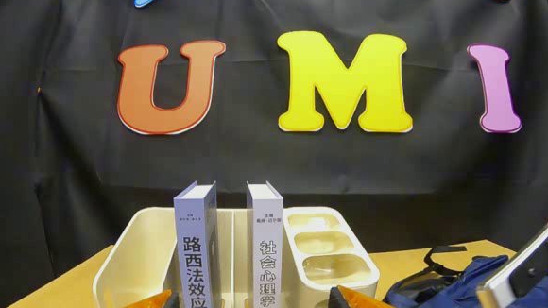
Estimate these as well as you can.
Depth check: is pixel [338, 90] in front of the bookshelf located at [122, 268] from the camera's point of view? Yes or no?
No.
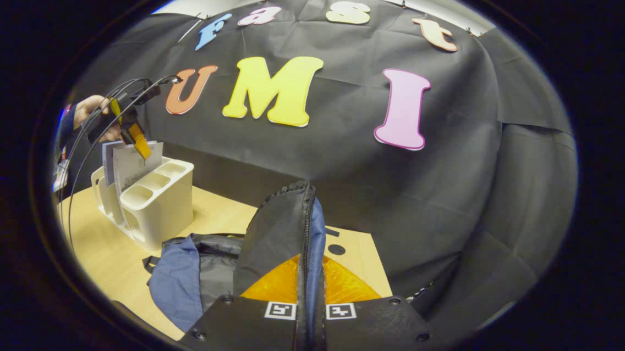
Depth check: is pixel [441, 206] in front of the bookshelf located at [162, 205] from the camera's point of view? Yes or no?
No.
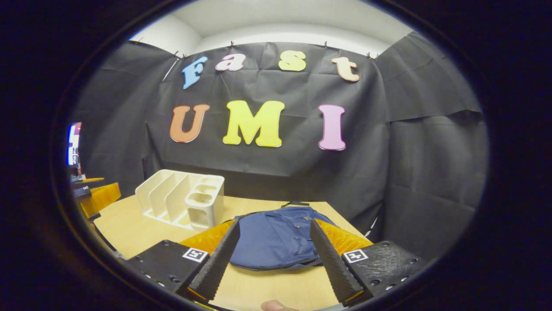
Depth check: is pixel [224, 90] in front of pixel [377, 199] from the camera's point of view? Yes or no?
No.
